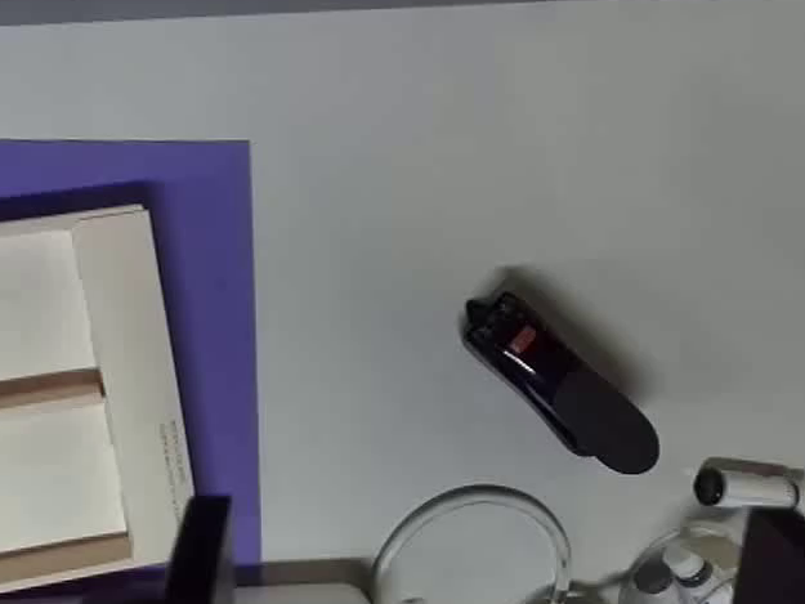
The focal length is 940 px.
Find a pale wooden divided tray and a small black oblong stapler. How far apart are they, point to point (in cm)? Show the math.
Pale wooden divided tray: at (139, 345), depth ≈ 47.1 cm
Small black oblong stapler: at (559, 384), depth ≈ 50.5 cm
Gap in the image plane ≈ 21.9 cm
Depth gap = 50.5 − 47.1 = 3.4 cm
Straight-line distance = √(gap in the image plane² + depth gap²) = √(21.9² + 3.4²) = 22.2 cm
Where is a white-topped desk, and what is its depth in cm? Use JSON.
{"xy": [387, 205], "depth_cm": 49.0}
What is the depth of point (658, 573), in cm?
61.5
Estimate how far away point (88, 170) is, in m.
0.446
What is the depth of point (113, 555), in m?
0.502
